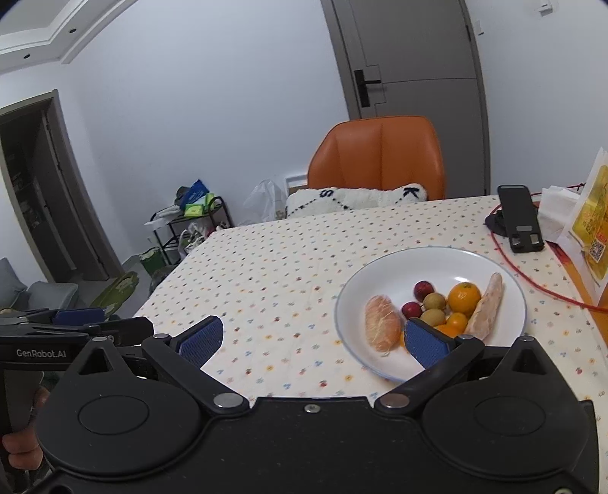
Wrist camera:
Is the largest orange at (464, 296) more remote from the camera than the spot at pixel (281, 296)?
no

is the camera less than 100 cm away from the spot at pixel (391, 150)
yes

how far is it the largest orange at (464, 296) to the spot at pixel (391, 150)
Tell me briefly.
Somewhere around 67.5 cm.

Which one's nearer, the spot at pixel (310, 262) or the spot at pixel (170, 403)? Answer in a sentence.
The spot at pixel (170, 403) sits closer.

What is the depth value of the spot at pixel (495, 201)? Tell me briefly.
About 49.5 cm from the camera.

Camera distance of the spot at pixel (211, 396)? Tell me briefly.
About 5.6 cm.

